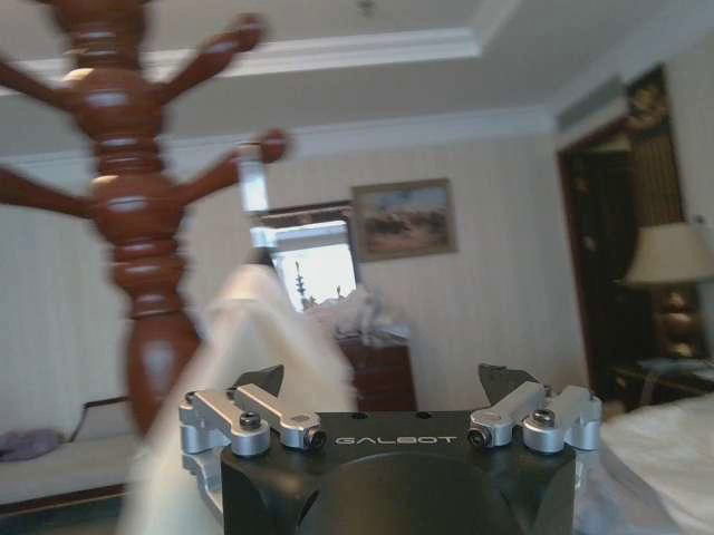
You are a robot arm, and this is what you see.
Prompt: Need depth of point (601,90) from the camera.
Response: 3.018m

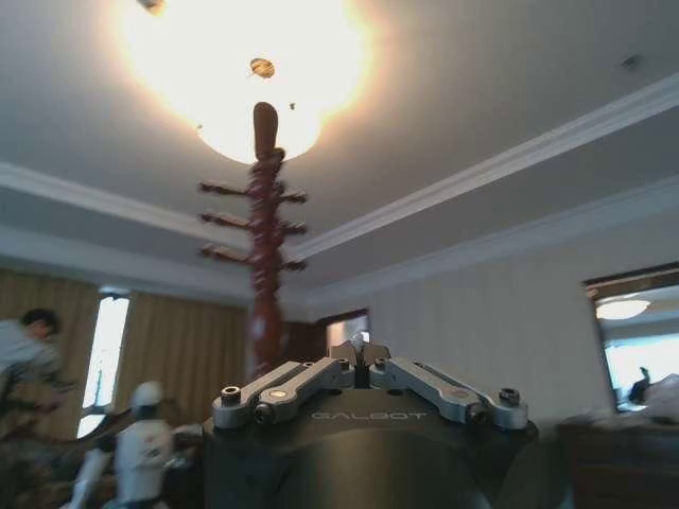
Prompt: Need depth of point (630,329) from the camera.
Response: 2.883m

